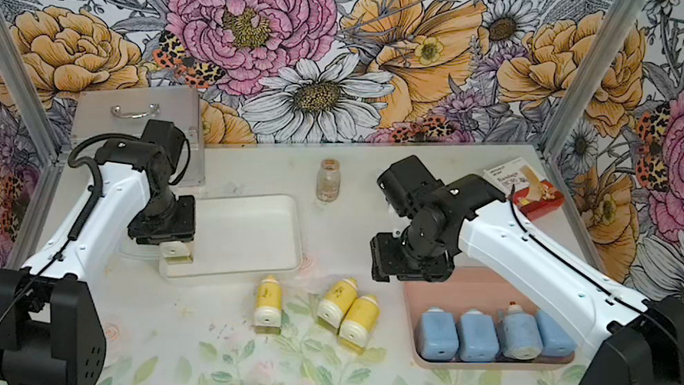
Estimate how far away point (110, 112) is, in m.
1.071
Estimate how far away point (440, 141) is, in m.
1.279
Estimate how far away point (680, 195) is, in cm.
88.0
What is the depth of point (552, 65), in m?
1.107
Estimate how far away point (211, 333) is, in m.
0.945
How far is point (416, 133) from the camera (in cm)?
126.2
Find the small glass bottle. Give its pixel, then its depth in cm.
(328, 184), 112.7 cm
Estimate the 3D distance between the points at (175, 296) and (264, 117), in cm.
46.3
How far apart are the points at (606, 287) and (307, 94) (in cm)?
78.3
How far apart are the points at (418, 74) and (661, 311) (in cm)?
74.4
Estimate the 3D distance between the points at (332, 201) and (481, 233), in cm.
57.9
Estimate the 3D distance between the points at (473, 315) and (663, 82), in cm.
52.9
